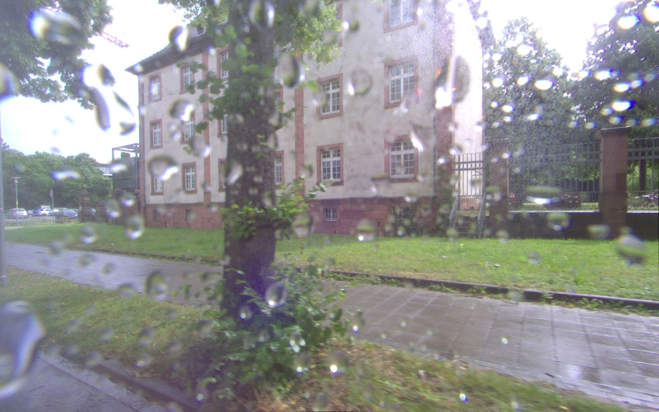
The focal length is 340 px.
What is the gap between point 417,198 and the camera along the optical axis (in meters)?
14.7

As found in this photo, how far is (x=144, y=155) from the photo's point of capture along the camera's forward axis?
2573 centimetres

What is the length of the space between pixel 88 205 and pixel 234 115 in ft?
116

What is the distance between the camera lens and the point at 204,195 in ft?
73.2

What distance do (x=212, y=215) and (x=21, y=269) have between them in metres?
13.6

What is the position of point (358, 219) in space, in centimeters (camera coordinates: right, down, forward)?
(137, 36, 1630)

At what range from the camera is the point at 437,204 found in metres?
14.3

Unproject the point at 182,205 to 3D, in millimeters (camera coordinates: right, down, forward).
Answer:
(-10239, -474, 23417)

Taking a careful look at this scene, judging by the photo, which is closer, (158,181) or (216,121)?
(216,121)

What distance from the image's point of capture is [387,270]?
653cm

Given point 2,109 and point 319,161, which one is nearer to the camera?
point 2,109

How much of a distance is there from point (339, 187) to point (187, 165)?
1234 cm

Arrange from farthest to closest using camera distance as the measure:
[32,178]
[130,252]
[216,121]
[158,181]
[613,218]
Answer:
[32,178] > [158,181] > [613,218] > [130,252] > [216,121]

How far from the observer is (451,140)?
13997 mm

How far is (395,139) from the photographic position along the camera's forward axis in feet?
50.2

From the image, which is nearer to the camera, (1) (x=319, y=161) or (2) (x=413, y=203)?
(2) (x=413, y=203)

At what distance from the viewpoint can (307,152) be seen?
17.8 metres

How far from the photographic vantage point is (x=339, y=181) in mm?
17047

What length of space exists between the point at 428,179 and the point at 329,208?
5.20 meters

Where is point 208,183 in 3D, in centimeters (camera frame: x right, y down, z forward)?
(-795, -180, 2202)

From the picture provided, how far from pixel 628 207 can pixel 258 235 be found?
13.2 metres

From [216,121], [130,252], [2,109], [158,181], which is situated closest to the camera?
[216,121]

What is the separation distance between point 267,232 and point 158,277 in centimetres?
519
